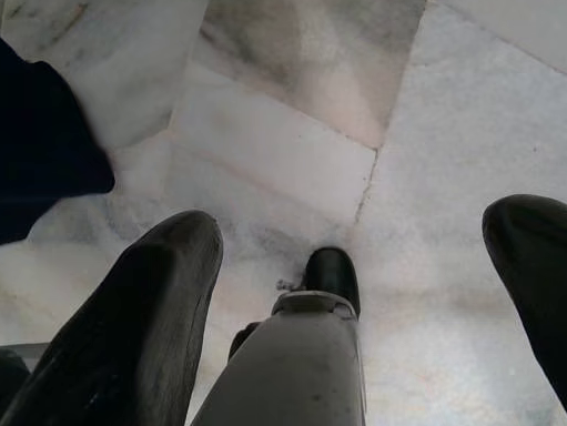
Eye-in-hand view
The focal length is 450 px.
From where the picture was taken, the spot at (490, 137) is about 0.60 meters away.
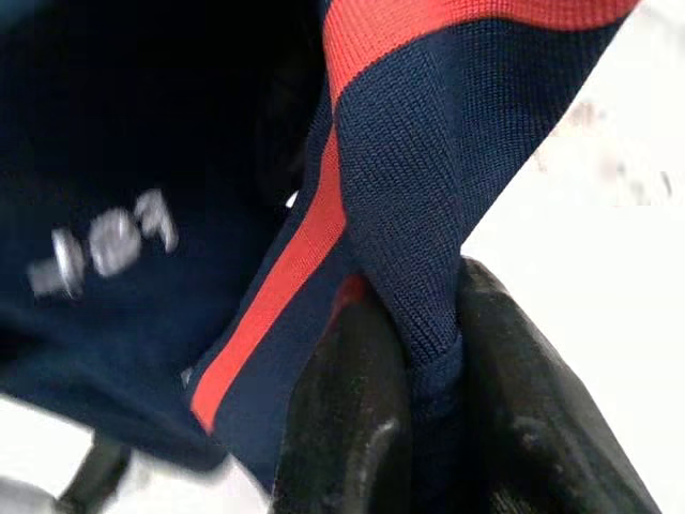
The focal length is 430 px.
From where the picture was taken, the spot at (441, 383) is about 0.07 meters away.
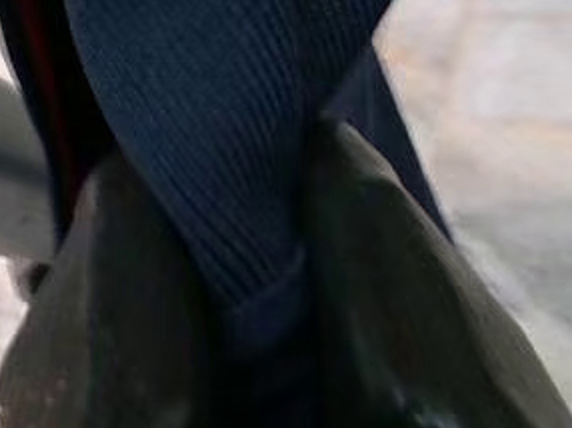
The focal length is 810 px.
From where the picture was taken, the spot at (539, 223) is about 0.87 meters away.
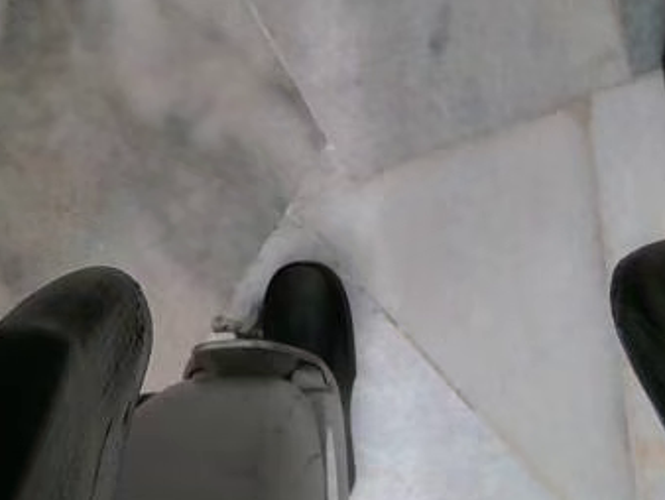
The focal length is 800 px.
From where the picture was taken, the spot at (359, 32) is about 0.62 meters away.
